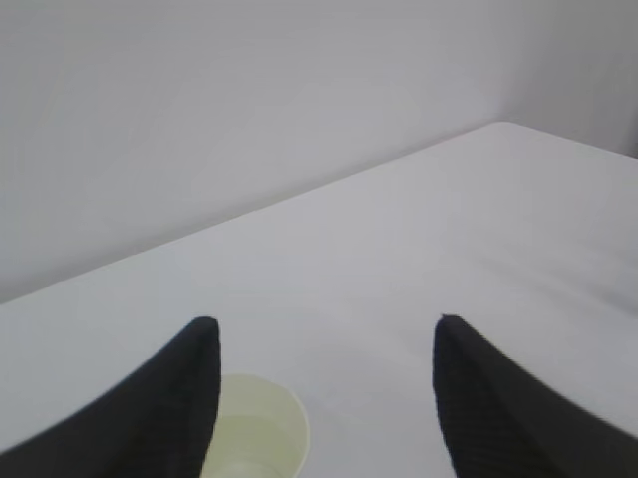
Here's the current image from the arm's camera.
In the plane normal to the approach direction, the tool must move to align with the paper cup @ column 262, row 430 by 0.04 m to the left and 0.14 m down.
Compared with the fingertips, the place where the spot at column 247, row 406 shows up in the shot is lower.
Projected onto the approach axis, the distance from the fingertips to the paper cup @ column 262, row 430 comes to 0.12 m.
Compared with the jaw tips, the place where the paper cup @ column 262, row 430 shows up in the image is lower.
